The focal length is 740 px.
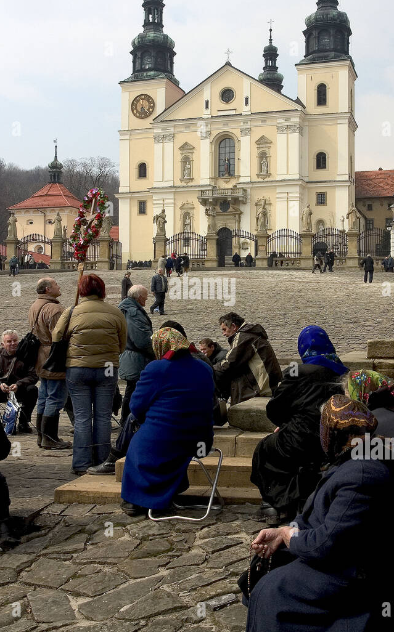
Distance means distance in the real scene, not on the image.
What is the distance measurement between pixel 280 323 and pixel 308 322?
0.77 meters

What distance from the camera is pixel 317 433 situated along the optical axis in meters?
4.72

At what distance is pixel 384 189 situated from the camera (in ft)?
228

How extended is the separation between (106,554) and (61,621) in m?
0.89

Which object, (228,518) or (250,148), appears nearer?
(228,518)

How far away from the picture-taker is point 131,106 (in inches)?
2403

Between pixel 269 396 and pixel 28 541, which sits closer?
pixel 28 541

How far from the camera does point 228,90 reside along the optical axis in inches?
2263

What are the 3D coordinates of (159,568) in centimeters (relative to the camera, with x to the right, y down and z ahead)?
(-23, 154, 448)

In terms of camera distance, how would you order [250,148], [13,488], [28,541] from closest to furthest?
1. [28,541]
2. [13,488]
3. [250,148]

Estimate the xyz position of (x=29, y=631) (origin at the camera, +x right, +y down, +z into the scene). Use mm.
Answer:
(-855, 1608, 3759)

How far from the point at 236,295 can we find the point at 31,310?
678 inches

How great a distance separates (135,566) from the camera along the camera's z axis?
452 cm

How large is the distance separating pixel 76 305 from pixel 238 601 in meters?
3.68

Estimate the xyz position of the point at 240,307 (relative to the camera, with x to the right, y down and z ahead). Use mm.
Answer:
(1277, -243, 21477)

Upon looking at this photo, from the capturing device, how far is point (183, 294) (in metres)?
26.3

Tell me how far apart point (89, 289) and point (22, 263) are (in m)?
37.8

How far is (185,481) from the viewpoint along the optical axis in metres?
5.45

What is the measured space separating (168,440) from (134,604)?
146 centimetres

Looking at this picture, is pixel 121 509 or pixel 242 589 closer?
pixel 242 589

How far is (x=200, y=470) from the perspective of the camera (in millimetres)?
6086

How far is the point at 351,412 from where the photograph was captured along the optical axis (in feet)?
10.3

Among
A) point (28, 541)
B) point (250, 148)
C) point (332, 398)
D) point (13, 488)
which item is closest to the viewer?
point (332, 398)
